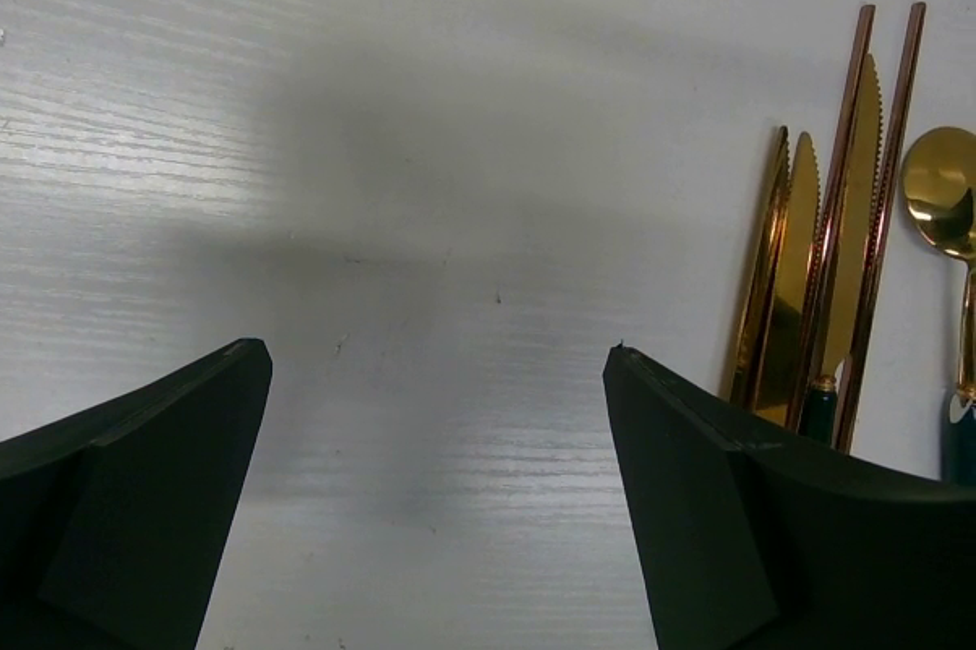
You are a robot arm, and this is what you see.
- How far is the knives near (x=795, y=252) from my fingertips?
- 0.143m away.
